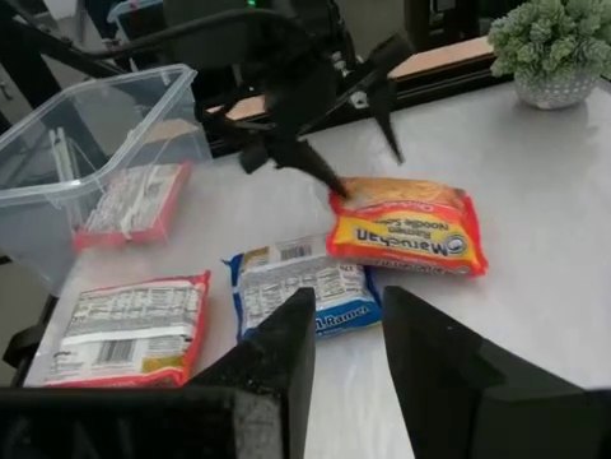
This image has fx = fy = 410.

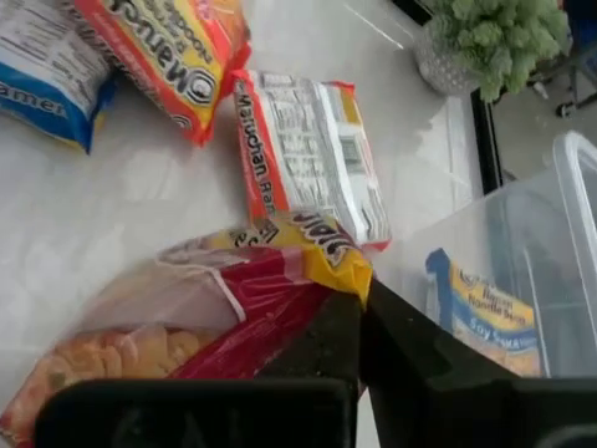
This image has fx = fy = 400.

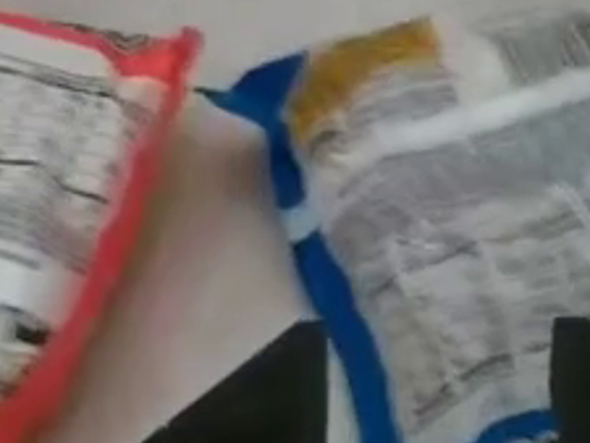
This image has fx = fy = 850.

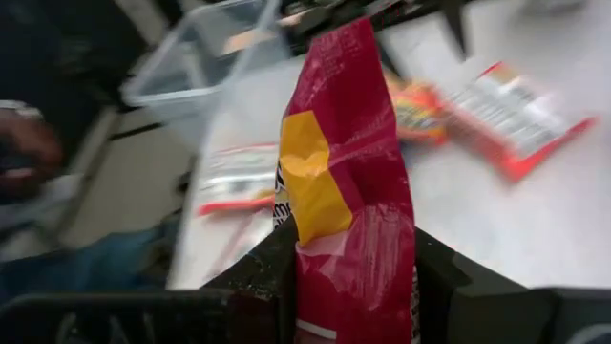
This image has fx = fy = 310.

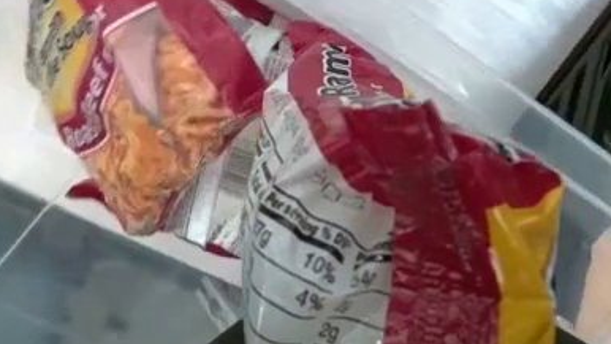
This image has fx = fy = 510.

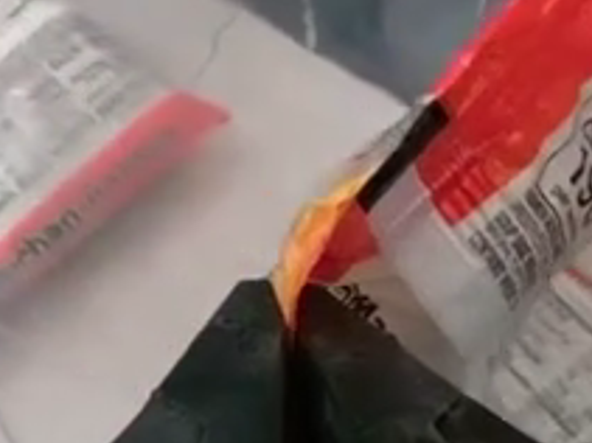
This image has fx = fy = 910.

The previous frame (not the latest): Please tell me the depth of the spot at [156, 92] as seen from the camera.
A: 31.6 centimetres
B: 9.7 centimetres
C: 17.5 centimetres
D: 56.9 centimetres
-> C
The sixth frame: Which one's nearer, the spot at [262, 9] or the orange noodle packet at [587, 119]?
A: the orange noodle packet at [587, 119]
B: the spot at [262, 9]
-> A
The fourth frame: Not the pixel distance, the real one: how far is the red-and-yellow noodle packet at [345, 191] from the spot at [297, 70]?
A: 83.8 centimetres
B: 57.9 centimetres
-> B
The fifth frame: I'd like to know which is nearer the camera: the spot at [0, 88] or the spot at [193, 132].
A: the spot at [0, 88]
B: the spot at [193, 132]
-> B
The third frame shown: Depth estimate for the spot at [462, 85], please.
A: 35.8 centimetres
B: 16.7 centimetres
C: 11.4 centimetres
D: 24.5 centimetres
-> B
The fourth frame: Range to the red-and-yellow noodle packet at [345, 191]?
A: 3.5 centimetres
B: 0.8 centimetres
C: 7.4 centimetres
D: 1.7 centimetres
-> C
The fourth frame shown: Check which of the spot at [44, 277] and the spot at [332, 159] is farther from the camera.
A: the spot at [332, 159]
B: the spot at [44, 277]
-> B
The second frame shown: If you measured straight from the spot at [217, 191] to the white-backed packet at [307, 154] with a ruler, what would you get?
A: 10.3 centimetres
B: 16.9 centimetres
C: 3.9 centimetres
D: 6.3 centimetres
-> D
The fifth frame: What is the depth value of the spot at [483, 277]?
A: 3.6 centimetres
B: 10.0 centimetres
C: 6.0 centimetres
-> C
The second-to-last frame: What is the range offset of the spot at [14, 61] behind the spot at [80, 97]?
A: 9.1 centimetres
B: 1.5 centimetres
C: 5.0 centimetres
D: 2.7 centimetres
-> A
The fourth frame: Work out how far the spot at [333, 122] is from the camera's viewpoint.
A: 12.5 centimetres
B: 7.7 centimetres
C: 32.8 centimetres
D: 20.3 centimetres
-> B
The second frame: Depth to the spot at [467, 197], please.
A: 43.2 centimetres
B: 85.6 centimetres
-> A
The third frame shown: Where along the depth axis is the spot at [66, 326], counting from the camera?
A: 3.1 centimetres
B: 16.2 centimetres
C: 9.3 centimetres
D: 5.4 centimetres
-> B
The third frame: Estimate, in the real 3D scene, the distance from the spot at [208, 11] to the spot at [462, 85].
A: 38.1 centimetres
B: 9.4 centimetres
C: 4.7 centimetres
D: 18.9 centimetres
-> B
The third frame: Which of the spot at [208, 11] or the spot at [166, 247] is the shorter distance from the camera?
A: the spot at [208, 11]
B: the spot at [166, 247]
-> B
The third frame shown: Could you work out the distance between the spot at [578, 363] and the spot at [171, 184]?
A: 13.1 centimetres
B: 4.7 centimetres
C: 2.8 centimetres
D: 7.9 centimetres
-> A
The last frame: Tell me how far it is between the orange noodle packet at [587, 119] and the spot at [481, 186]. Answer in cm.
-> 1.8 centimetres.
